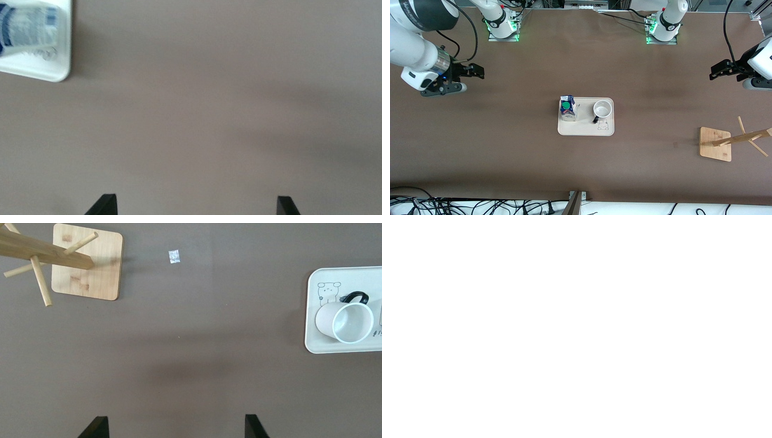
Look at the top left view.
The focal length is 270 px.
[request] how far forward along the tool axis is the milk at (23, 26) relative to the finger tips
1. 10.8 inches
2. 23.2 inches
[reply] 1.
[request] The milk at (23, 26), relative to the gripper: left side or right side?
1. right
2. left
[reply] 2.
[request] Need the vertical delta between the gripper's pointing axis and the milk at (23, 26) in end-effector coordinates.
1. up: 5.9 inches
2. down: 5.9 inches
[reply] 1.
